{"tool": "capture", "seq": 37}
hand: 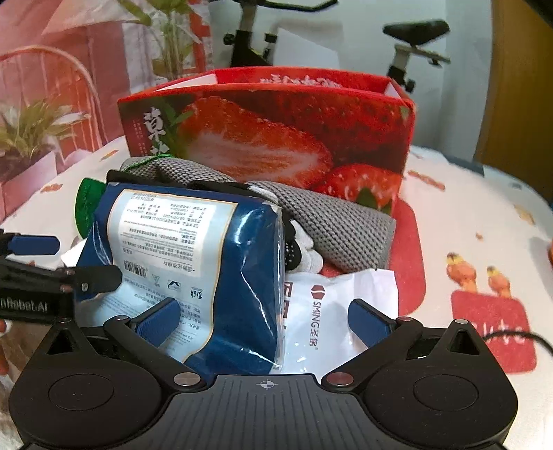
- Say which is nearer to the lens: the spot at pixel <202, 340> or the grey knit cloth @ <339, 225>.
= spot at pixel <202, 340>
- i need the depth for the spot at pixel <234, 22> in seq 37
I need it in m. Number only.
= 0.792
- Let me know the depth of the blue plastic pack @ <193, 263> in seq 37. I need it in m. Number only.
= 0.140
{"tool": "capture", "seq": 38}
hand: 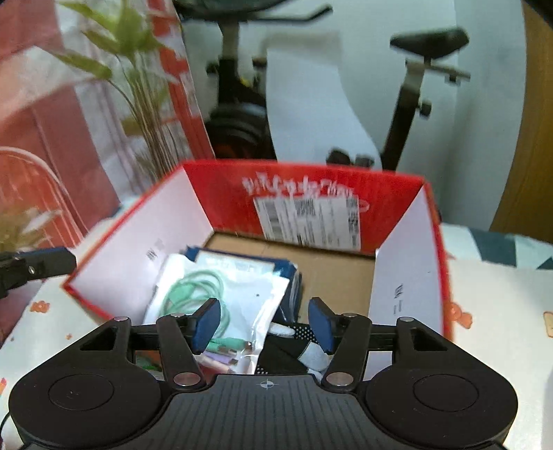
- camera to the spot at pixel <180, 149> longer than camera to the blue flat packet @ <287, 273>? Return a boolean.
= true
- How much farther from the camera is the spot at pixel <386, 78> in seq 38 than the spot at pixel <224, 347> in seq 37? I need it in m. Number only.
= 0.705
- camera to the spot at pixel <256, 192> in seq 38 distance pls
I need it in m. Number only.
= 0.320
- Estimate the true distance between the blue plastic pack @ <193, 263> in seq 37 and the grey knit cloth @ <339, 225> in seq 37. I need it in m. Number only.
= 0.113
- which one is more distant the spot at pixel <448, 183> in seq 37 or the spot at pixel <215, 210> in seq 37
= spot at pixel <448, 183> in seq 37
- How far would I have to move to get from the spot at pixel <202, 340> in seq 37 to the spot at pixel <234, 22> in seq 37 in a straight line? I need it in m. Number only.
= 1.100
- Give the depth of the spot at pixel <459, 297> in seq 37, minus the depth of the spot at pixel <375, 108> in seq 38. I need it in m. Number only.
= -0.744
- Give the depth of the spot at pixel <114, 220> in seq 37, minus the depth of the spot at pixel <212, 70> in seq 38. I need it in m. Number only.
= -0.624
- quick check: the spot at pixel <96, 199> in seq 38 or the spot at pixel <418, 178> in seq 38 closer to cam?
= spot at pixel <418, 178> in seq 38
